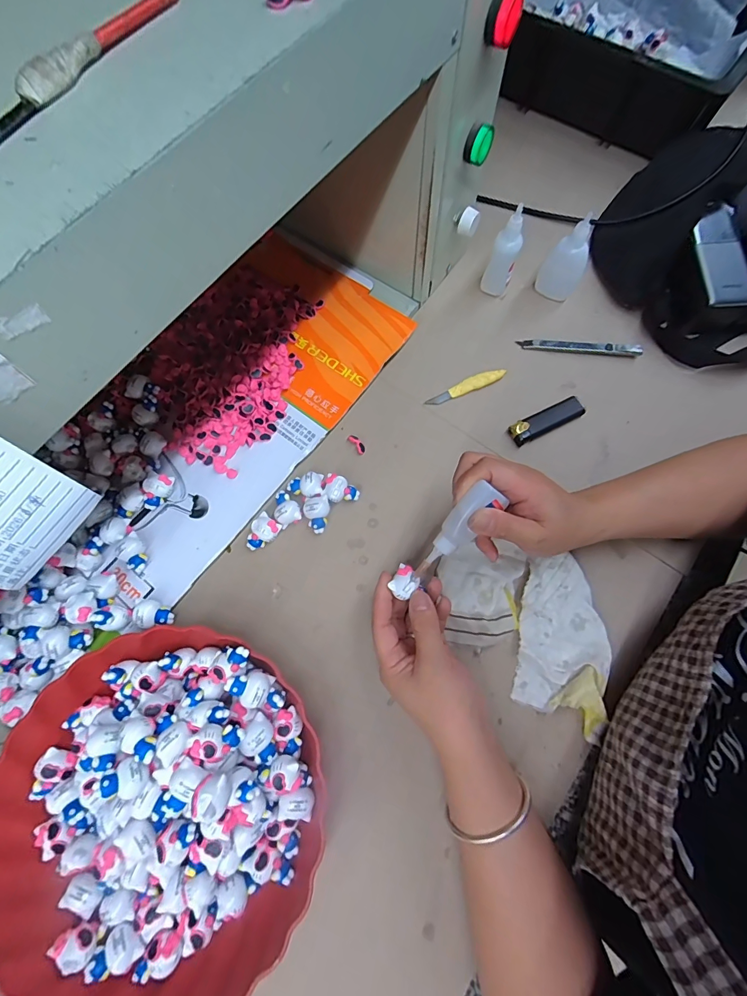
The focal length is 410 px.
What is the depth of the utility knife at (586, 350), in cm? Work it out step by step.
Edges: (515, 343), (642, 352)
Actual size across the line of sight ≈ 14.0 cm
Size in pixels = √((642 − 515)² + (352 − 343)²) = 127 px
Distance from the camera = focal length × actual size ÷ size in pixels = 410 × 14.0 ÷ 127 = 45.2 cm
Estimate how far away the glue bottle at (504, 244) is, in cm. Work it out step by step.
Edges: (522, 205), (489, 296)
Actual size across the line of sight ≈ 10.5 cm
Size in pixels = √((522 − 489)² + (296 − 205)²) = 97 px
Distance from the camera = focal length × actual size ÷ size in pixels = 410 × 10.5 ÷ 97 = 44.4 cm
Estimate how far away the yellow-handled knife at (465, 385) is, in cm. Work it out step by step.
Edges: (424, 402), (506, 371)
Actual size across the line of sight ≈ 9.4 cm
Size in pixels = √((506 − 424)² + (402 − 371)²) = 88 px
Distance from the camera = focal length × actual size ÷ size in pixels = 410 × 9.4 ÷ 88 = 43.8 cm
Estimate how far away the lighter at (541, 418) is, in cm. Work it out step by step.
Edges: (510, 438), (581, 404)
Actual size across the line of sight ≈ 8.1 cm
Size in pixels = √((581 − 510)² + (438 − 404)²) = 79 px
Distance from the camera = focal length × actual size ÷ size in pixels = 410 × 8.1 ÷ 79 = 42.0 cm
